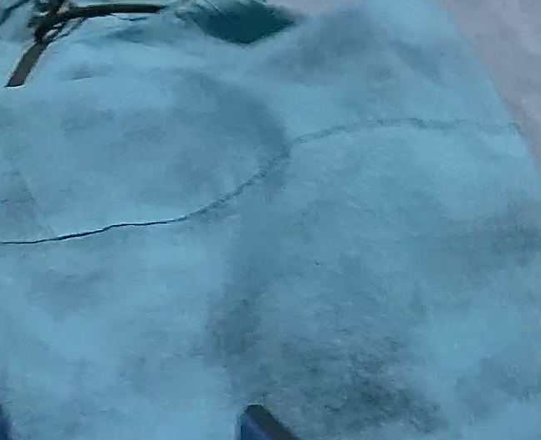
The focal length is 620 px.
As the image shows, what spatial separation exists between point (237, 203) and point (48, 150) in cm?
9.4

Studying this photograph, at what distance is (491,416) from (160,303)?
110mm

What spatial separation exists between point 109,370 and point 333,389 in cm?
6.6

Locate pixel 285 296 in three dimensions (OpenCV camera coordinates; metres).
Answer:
(0.005, 0.023, 0.192)

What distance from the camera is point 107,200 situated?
245 mm

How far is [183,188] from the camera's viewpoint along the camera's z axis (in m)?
0.251

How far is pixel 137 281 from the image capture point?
8.19 inches

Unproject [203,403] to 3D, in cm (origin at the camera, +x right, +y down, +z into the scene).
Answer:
(-1.8, 5.2, 17.0)

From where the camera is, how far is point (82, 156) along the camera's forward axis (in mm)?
266

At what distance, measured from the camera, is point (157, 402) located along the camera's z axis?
169 mm

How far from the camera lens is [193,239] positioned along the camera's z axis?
22.7 centimetres

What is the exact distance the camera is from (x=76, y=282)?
8.13 inches

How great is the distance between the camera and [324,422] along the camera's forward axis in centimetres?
16.5

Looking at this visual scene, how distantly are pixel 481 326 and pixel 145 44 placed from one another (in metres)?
0.286

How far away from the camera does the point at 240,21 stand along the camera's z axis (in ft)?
1.334

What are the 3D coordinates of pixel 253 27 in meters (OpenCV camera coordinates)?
(-0.007, -0.128, 0.404)

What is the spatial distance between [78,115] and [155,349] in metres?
0.147
